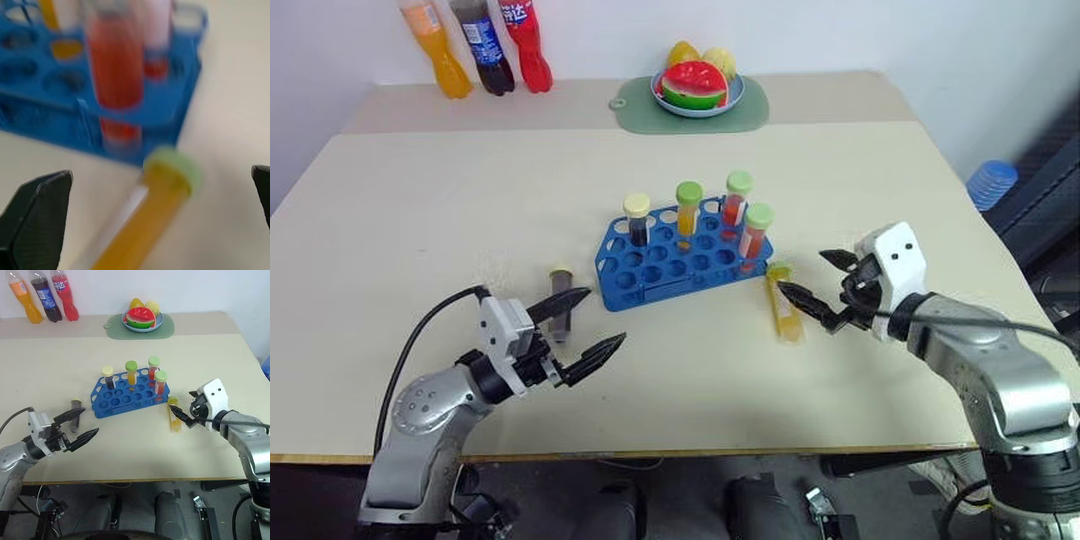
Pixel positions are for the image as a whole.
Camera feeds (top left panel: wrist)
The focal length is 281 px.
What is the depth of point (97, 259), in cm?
12.9
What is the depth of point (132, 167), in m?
0.187
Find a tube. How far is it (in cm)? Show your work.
Position in the image: (134, 229)
Edge pixels: (97, 234), (140, 265)
Span in the image = √((140 − 97)² + (265 − 234)²) = 53 px
Actual span ≈ 2.7 cm
Distance = focal length × actual span / span in the image = 281 × 2.7 / 53 = 14.3 cm
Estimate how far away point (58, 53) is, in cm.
18.7
